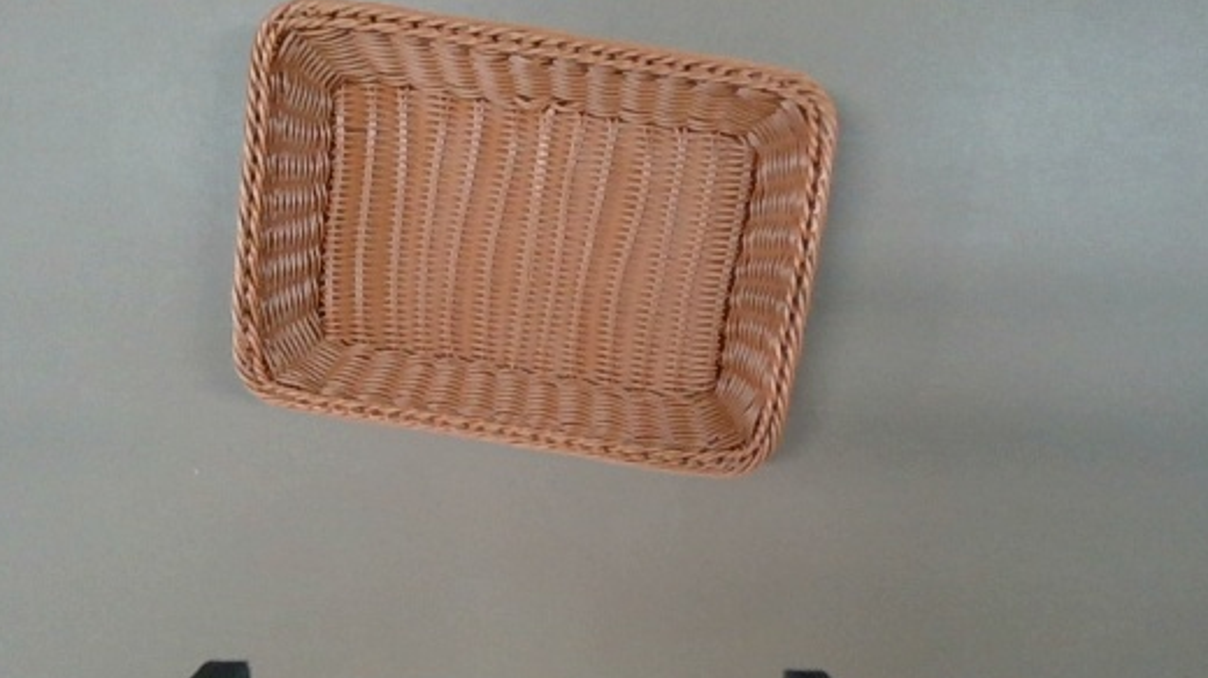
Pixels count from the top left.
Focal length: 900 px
[INFO] the basket width estimate: 243 mm
